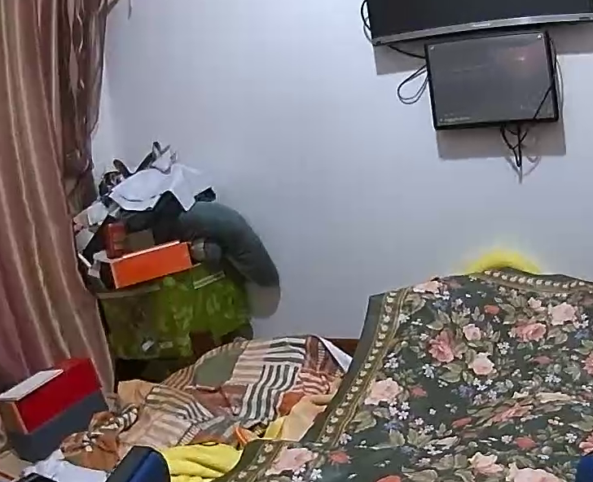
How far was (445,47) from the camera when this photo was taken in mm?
1464

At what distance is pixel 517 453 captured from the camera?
428mm

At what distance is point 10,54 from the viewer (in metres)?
1.758

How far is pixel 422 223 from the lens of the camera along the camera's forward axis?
1.700 metres

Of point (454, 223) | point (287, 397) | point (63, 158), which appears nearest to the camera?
point (287, 397)

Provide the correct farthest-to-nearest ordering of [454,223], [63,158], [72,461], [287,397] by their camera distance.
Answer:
[63,158]
[454,223]
[287,397]
[72,461]

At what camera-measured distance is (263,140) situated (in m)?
1.939

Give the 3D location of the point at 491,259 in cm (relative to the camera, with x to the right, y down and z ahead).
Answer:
(65.0, 5.1, 160.2)

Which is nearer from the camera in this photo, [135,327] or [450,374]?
[450,374]

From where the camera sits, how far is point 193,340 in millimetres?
1452

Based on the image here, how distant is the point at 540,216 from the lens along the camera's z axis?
149.0 centimetres

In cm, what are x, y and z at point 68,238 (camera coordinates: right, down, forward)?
(-92.8, -3.5, 189.8)

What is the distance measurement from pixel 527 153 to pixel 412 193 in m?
0.417

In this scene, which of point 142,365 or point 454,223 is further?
point 142,365

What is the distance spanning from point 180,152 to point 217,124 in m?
0.235

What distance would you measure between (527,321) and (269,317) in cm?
138.5

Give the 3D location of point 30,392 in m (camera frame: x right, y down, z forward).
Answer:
(-0.693, 0.352, 1.118)

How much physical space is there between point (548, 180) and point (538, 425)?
1162 millimetres

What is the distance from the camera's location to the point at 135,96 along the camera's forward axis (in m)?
2.226

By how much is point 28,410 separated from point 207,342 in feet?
1.859

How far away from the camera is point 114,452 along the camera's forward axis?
34.75 inches

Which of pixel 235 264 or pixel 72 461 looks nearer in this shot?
pixel 72 461

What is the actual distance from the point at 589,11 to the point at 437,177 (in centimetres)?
75.9
